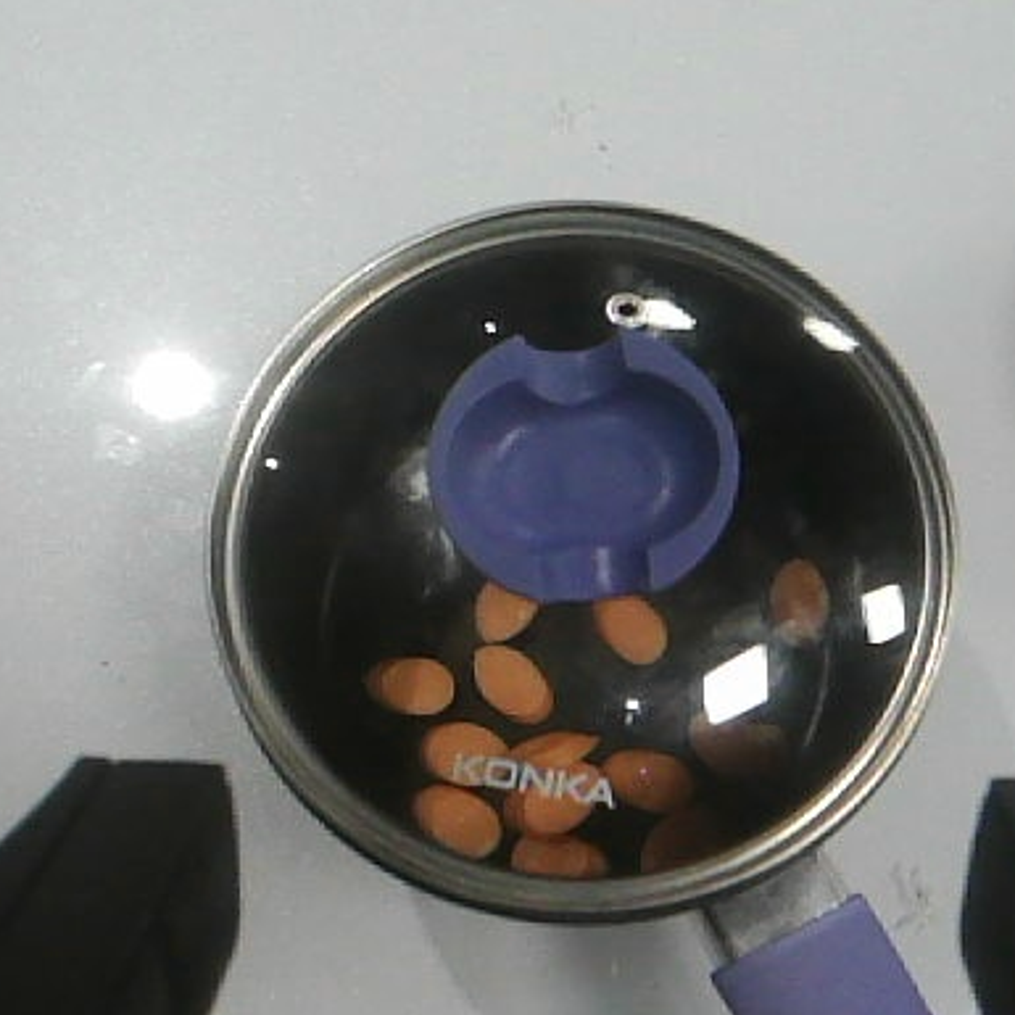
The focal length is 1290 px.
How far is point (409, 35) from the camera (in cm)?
44.1
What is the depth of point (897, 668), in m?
0.294
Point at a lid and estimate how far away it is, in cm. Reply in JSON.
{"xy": [581, 547], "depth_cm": 25.1}
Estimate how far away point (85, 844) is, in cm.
9.2
